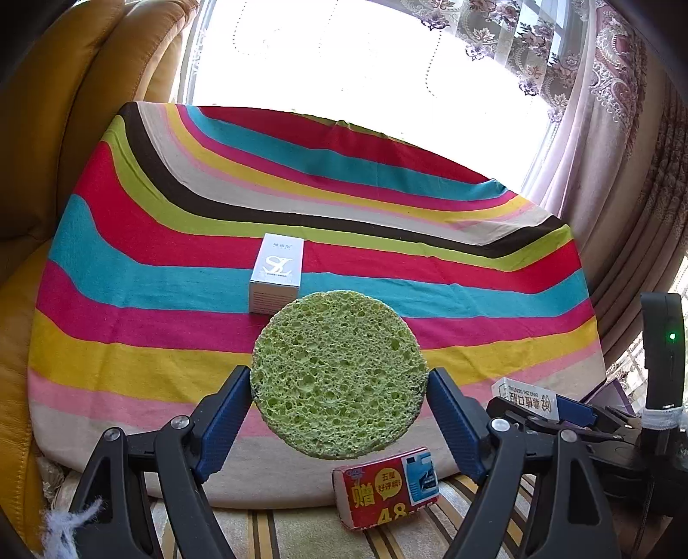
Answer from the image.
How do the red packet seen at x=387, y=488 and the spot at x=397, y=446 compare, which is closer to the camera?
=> the red packet seen at x=387, y=488
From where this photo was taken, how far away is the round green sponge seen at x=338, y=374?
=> 11 centimetres
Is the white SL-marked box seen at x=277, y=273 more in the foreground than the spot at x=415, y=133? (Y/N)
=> Y
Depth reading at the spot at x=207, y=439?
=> 7 centimetres
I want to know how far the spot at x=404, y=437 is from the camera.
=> 17 centimetres
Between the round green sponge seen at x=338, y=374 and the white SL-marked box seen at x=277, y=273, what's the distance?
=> 13 centimetres
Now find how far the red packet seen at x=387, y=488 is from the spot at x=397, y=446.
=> 5 centimetres
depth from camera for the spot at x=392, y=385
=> 11 centimetres
